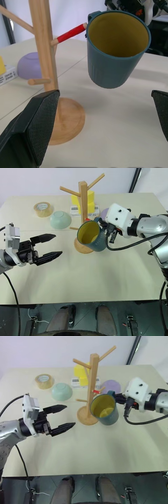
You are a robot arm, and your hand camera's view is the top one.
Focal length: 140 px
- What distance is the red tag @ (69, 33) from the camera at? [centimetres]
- Roughly 19.9cm from the viewpoint.
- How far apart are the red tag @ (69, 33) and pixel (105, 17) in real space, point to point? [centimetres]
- About 5.5cm apart.
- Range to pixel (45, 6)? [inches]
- Somewhere near 7.0in.
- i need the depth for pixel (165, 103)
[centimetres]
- It's roughly 8.2cm from the lens.
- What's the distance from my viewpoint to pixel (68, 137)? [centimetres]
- Roughly 26.5cm.
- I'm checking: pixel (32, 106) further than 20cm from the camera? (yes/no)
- no
